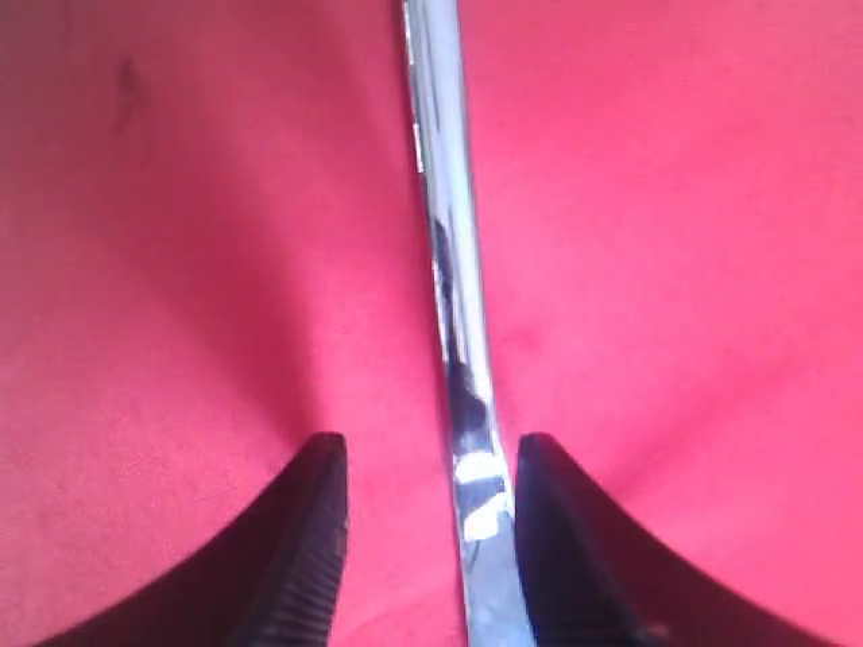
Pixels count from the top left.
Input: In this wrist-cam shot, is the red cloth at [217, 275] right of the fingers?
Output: No
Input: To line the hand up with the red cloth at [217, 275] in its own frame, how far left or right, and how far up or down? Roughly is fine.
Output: Left 4 cm, up 3 cm
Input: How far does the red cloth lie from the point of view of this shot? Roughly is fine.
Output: About 12 cm
